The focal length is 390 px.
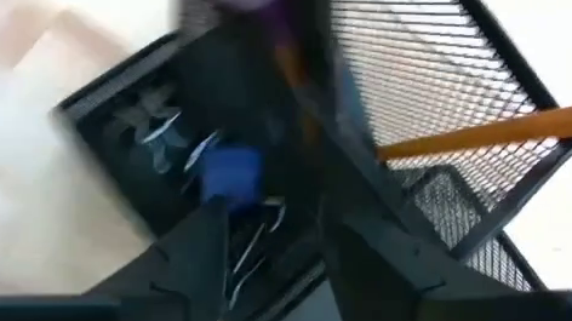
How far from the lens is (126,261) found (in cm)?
16.8

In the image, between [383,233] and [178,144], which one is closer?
[383,233]

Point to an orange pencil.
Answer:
(537, 125)

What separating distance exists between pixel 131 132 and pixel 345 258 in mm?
107

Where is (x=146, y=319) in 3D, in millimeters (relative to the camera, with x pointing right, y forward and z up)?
(-15, 41, -17)

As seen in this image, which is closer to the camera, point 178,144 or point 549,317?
point 549,317

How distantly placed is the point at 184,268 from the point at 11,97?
14.7 cm

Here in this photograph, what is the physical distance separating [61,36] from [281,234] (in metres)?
0.132

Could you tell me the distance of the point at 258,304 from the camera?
0.530ft

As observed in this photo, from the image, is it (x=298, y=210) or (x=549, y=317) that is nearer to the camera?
(x=549, y=317)

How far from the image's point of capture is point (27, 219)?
0.158m

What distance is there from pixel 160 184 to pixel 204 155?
0.072ft

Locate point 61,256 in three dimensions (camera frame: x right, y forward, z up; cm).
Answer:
(-9.7, 16.1, -4.1)

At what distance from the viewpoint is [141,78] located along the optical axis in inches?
6.01

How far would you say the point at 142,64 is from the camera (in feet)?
0.503

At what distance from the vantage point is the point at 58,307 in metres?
0.033

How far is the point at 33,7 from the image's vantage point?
0.537 feet

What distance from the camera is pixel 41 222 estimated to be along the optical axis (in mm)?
159
